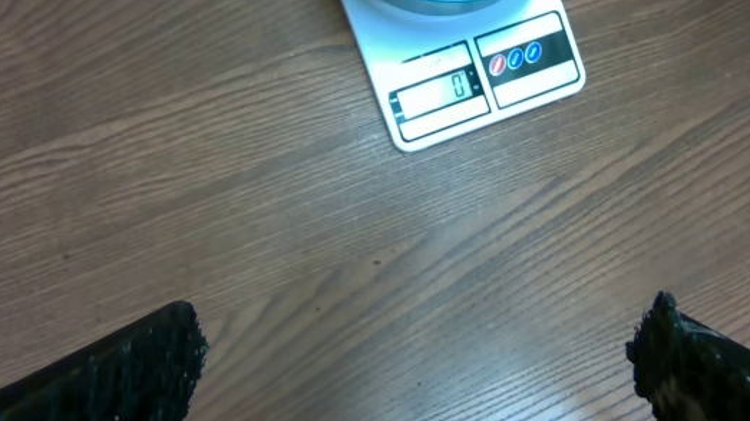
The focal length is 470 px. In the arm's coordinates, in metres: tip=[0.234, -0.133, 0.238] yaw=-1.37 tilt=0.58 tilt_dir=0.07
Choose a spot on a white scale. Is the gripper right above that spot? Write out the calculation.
White scale: at (471, 69)
Spot straight below the gripper: (397, 251)
Gap right in the picture ≈ 0.050 m
Gap up in the picture ≈ 0.132 m
Picture right, in the arm's axes = (cos(yaw), sin(yaw)) = (cos(-1.37), sin(-1.37)) = (0.199, -0.980)
Picture up, in the arm's axes = (-sin(yaw), cos(yaw)) = (0.980, 0.199)
Move = gap right × picture right + gap up × picture up = 0.050 × (0.199, -0.980) + 0.132 × (0.980, 0.199) = (0.139, -0.023) m
Goal = tip + move = (0.234, -0.133) + (0.139, -0.023) = (0.373, -0.156) m
Distance to move = √(0.139² + (-0.023)²) = 0.141 m
Lined up (within 0.02 m)? 0.141 ≥ 0.02, so no
